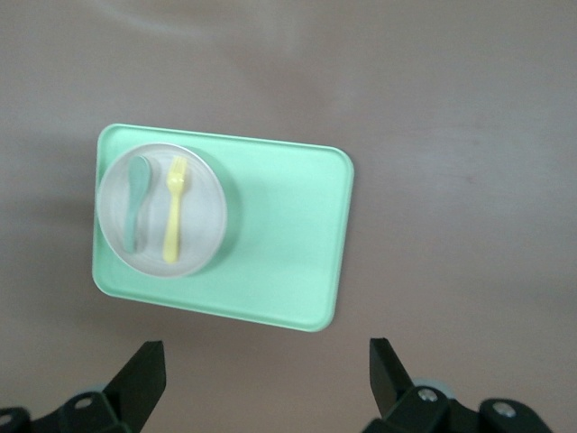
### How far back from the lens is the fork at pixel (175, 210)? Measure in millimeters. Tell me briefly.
From the lens, the fork at pixel (175, 210) is about 515 mm away.

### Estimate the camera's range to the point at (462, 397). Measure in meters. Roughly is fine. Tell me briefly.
The point at (462, 397) appears at a camera distance of 0.50 m.

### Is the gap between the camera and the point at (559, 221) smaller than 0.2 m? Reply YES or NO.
NO

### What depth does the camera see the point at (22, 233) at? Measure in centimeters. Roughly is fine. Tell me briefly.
Looking through the camera, the point at (22, 233) is about 57 cm away.

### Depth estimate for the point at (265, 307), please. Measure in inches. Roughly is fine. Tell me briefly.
Measured from the camera, the point at (265, 307) is 21 in away.

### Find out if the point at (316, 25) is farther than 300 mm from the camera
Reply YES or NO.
YES

